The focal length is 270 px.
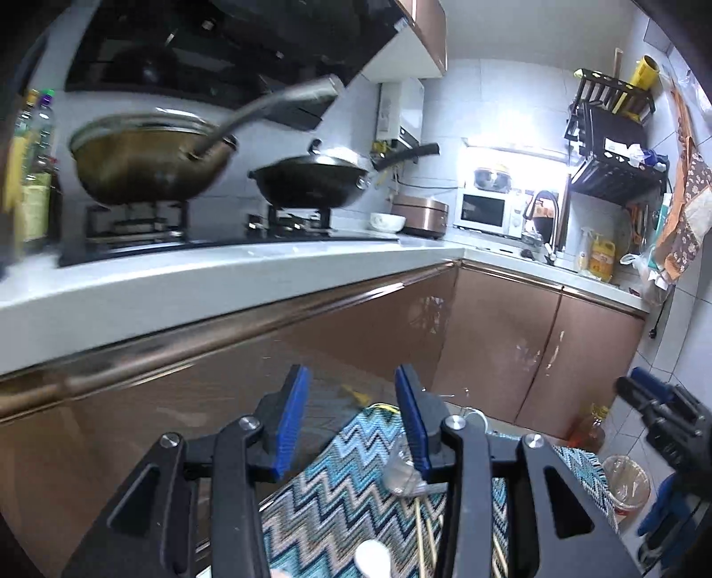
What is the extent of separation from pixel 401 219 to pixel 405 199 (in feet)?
0.65

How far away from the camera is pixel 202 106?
557mm

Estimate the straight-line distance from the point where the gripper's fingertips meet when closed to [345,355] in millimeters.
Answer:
307

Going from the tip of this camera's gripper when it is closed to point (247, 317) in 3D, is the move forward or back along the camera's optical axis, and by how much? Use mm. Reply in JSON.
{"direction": "forward", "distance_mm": 117}

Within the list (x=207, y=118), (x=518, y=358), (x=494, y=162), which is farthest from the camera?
(x=494, y=162)

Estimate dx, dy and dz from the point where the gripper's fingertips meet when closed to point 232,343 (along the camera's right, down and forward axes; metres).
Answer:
(-0.113, 0.007, 0.108)

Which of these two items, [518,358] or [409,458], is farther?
[518,358]

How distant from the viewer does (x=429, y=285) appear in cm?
74.0

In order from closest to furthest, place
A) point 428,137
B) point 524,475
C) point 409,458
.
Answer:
point 524,475
point 409,458
point 428,137

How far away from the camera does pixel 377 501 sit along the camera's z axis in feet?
1.10

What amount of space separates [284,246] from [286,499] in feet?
1.18

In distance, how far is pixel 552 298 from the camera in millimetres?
860

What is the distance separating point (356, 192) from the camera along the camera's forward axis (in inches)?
25.65

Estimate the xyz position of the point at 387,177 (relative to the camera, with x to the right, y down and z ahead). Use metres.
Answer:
(0.213, -0.737, 1.516)

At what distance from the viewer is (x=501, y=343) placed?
39.89 inches

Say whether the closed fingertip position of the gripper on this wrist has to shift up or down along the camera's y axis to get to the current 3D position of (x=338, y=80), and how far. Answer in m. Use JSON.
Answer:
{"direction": "up", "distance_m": 0.255}

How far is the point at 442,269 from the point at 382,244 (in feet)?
1.25

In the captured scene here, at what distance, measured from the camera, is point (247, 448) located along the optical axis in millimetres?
70

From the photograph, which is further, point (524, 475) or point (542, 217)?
point (542, 217)

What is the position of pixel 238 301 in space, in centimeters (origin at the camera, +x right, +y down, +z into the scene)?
(-10.1, 0.1, 22.8)

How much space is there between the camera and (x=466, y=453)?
0.07 metres

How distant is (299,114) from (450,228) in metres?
1.13

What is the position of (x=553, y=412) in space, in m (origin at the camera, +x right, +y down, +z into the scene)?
(0.896, 0.501, 0.892)

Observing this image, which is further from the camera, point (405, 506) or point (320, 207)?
point (320, 207)

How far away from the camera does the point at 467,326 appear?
42.87 inches

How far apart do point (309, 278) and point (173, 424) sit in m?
0.21

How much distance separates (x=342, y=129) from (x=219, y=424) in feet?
4.18
